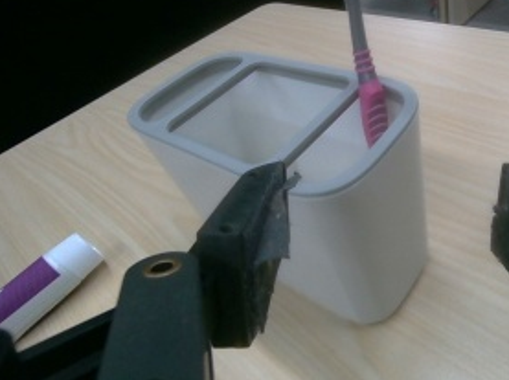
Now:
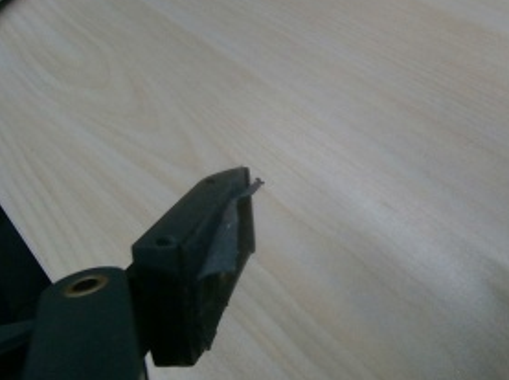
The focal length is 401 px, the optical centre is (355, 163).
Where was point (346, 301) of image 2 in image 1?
out of view
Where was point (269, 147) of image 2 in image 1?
out of view
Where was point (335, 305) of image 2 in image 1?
out of view
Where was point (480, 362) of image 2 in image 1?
out of view
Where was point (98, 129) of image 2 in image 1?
out of view
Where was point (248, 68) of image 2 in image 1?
out of view
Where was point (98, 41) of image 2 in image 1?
out of view
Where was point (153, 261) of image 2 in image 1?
on the gripper
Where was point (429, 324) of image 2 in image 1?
out of view
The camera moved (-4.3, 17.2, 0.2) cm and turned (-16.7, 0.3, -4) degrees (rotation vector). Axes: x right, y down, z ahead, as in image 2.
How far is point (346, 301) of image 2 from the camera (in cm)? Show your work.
Match in image 1: out of view, so can't triangulate
Depth by eye ≈ 12.8 cm
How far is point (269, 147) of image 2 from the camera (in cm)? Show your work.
Match in image 1: out of view, so can't triangulate
Depth by eye ≈ 16.3 cm
